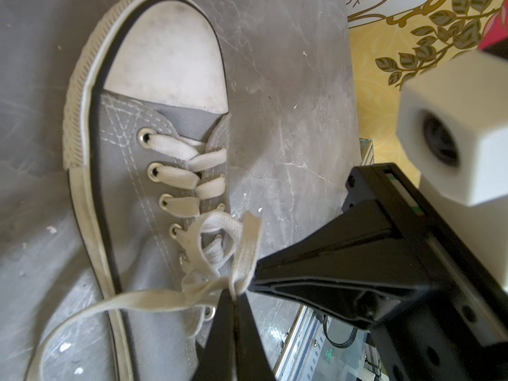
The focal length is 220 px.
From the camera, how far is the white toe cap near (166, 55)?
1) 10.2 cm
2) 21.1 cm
1
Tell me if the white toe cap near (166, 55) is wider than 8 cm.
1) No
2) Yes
1
